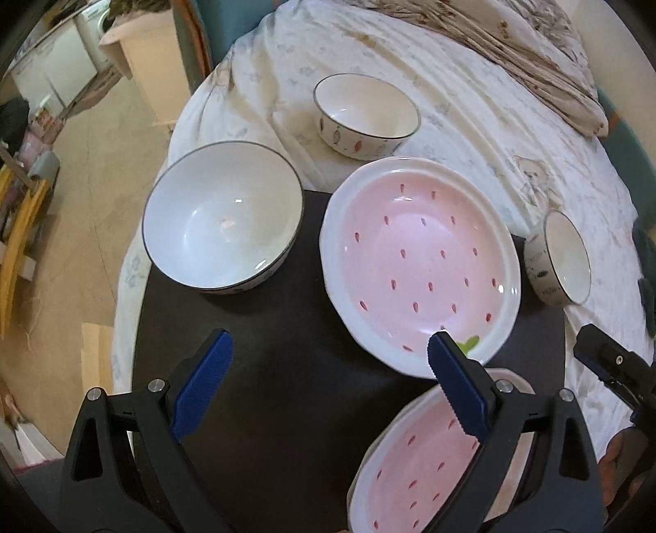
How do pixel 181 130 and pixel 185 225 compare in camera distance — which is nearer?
pixel 185 225

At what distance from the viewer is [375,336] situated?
168mm

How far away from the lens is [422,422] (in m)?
0.15

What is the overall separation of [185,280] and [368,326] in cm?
12.5

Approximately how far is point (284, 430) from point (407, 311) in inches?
5.38

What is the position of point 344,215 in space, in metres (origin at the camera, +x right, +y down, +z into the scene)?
(0.012, -0.037, 0.193)

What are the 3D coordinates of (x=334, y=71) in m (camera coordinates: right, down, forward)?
(0.007, -0.284, 0.296)

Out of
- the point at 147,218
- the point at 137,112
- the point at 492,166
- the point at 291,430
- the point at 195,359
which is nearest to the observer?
the point at 195,359

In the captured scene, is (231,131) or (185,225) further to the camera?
(231,131)

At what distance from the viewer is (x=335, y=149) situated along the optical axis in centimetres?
24.1

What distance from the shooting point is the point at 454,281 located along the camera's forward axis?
21.4cm

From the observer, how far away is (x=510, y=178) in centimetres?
28.4

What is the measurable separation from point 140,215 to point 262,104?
0.70 m

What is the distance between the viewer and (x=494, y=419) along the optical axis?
0.05 meters

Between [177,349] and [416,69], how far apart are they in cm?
52.6

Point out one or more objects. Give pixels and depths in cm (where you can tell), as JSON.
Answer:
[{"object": "medium bowl", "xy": [367, 115], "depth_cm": 26.4}, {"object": "bare dark board", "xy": [267, 369], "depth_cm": 17.4}, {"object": "small bowl", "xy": [560, 258]}, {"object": "large white bowl", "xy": [222, 222], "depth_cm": 19.1}]

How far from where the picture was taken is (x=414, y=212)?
0.23 meters

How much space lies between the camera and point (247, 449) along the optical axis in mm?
150
